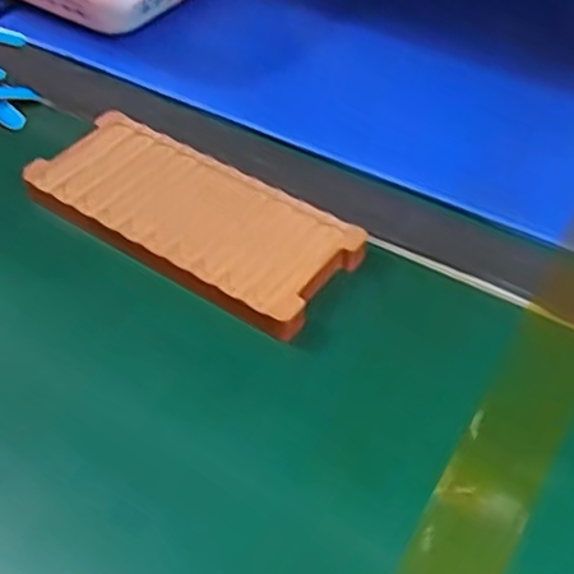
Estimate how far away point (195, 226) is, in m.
0.411
